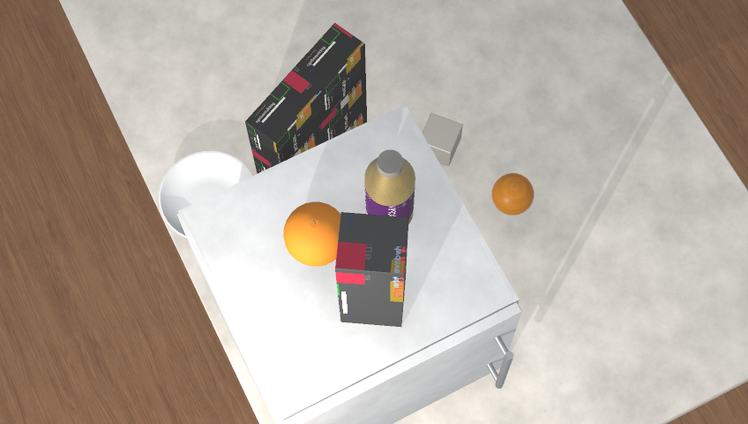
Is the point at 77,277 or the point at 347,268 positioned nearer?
the point at 347,268

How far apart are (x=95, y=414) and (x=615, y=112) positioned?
1333 millimetres

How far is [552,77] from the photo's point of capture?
1987mm

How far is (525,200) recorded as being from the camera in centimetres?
185.9

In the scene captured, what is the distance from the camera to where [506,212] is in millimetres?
1873

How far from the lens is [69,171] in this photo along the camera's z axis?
9.477ft

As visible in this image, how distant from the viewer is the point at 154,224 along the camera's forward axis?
2.840m

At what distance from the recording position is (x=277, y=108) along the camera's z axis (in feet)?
5.390

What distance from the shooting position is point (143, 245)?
2.822 m

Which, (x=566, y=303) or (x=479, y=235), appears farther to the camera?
(x=566, y=303)

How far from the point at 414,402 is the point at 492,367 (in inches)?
4.65

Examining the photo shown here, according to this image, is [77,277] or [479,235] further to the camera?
[77,277]

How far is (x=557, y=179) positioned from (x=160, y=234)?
1185 millimetres

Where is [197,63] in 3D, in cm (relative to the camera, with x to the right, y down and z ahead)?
(-27.8, -23.4, 200.0)

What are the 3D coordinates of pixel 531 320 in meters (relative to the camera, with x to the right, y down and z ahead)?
(0.228, 0.157, 1.843)

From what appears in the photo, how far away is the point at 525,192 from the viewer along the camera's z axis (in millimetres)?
1858

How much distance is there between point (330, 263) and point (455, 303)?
164mm
